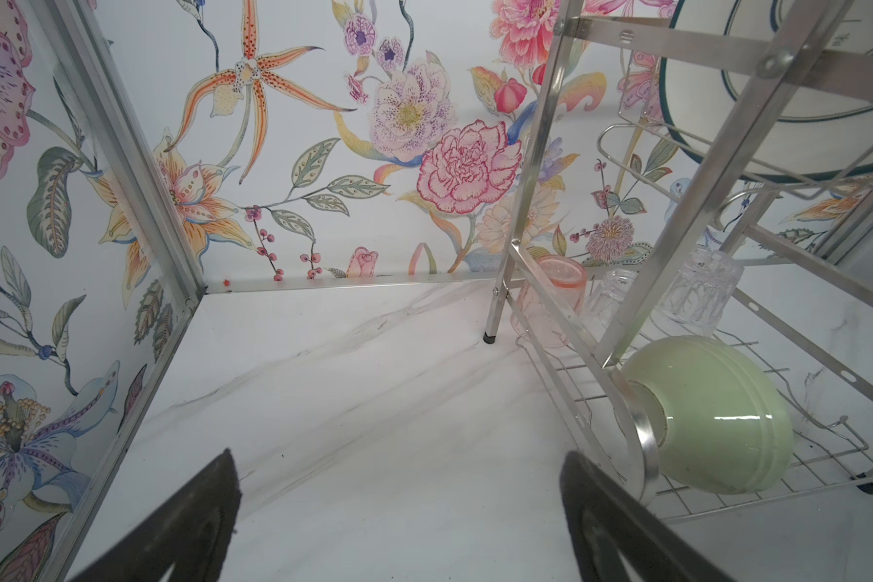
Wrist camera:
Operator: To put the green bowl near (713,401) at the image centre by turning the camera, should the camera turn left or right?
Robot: Right
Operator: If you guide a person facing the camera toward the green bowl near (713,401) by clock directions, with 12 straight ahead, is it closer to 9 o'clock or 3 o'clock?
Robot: 9 o'clock
